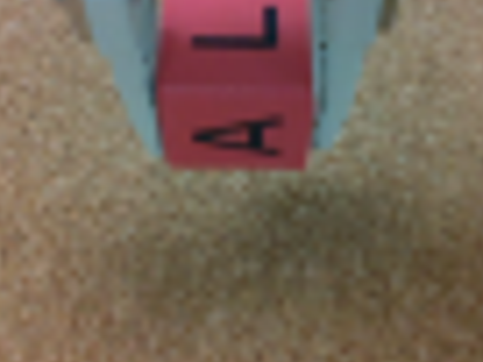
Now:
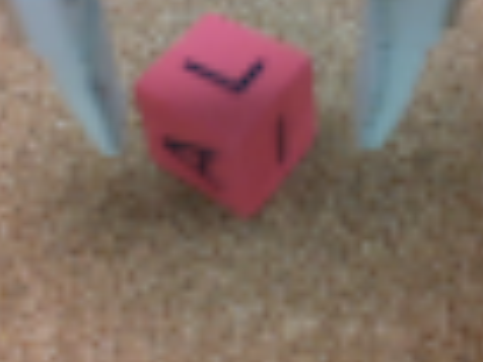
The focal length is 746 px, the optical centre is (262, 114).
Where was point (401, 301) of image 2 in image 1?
[327, 249]
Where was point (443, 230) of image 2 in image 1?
[364, 197]
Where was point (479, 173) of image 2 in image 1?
[395, 155]
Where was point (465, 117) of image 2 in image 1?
[387, 112]
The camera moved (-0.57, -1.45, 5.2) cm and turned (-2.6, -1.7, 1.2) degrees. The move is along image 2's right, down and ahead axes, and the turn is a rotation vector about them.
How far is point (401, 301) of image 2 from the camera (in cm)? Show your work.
Same point in image 1: (327, 249)
Lens distortion: small
With the camera's turn undone = (327, 249) rotated by (2.6, 1.7, -1.2) degrees = (351, 213)
Shift in y = 213 - 301 = -88 px
Pixels from centre = 213 - 114 = 99 px
Depth = (focal length * move down - pixels from centre * move ahead) / shift = (746 * (-1.45) - 99 * 5.2) / (-88) = (-1081.7 - 514.8) / (-88) = -1596.5 / (-88) = 18.1 cm
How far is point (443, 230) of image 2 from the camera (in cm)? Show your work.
Same point in image 1: (364, 197)
Lens distortion: small
With the camera's turn undone = (364, 197) rotated by (2.6, 1.7, -1.2) degrees = (388, 161)
Shift in y = 161 - 230 = -69 px
Pixels from centre = 161 - 114 = 47 px
Depth = (focal length * move down - pixels from centre * move ahead) / shift = (746 * (-1.45) - 47 * 5.2) / (-69) = (-1081.7 - 244.4) / (-69) = -1326.1 / (-69) = 19.2 cm
